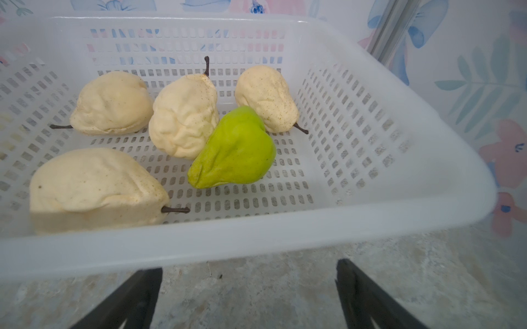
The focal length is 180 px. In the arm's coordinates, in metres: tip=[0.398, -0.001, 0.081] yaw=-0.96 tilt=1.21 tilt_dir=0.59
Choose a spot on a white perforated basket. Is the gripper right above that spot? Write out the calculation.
White perforated basket: pixel (381, 174)
Spot straight below the gripper: (253, 269)
Offset right in the picture ≈ 0.100 m
Offset up in the picture ≈ 0.066 m
Picture right, in the arm's axes = (cos(yaw), sin(yaw)) = (cos(-0.96), sin(-0.96)) = (0.574, -0.819)
Picture up, in the arm's axes = (-sin(yaw), cos(yaw)) = (0.819, 0.574)
Move = offset right × picture right + offset up × picture up = 0.100 × (0.574, -0.819) + 0.066 × (0.819, 0.574) = (0.111, -0.044) m
Goal = tip + move = (0.398, -0.001) + (0.111, -0.044) = (0.509, -0.045) m
Distance to move = √(0.111² + (-0.044)²) = 0.119 m
Lined up (within 0.02 m)? 0.119 ≥ 0.02, so no
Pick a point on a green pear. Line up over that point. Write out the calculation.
Green pear: pixel (235, 158)
Spot straight below the gripper: (253, 269)
Offset right in the picture ≈ -0.017 m
Offset up in the picture ≈ 0.090 m
Picture right, in the arm's axes = (cos(yaw), sin(yaw)) = (cos(-0.96), sin(-0.96)) = (0.574, -0.819)
Picture up, in the arm's axes = (-sin(yaw), cos(yaw)) = (0.819, 0.574)
Move = offset right × picture right + offset up × picture up = -0.017 × (0.574, -0.819) + 0.090 × (0.819, 0.574) = (0.064, 0.066) m
Goal = tip + move = (0.398, -0.001) + (0.064, 0.066) = (0.462, 0.065) m
Distance to move = √(0.064² + 0.066²) = 0.092 m
Lined up already (within 0.02 m)? 0.092 ≥ 0.02, so no
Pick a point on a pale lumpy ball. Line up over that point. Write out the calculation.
Pale lumpy ball: pixel (114, 110)
Spot straight below the gripper: (253, 269)
Offset right in the picture ≈ -0.154 m
Offset up in the picture ≈ 0.151 m
Picture right, in the arm's axes = (cos(yaw), sin(yaw)) = (cos(-0.96), sin(-0.96)) = (0.574, -0.819)
Picture up, in the arm's axes = (-sin(yaw), cos(yaw)) = (0.819, 0.574)
Move = offset right × picture right + offset up × picture up = -0.154 × (0.574, -0.819) + 0.151 × (0.819, 0.574) = (0.035, 0.213) m
Goal = tip + move = (0.398, -0.001) + (0.035, 0.213) = (0.433, 0.212) m
Distance to move = √(0.035² + 0.213²) = 0.216 m
Lined up already (within 0.02 m)? 0.216 ≥ 0.02, so no
